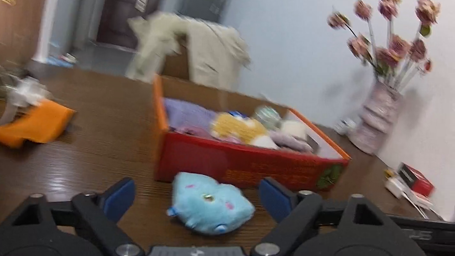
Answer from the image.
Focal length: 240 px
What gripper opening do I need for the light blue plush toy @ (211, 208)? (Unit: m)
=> About 0.084m.
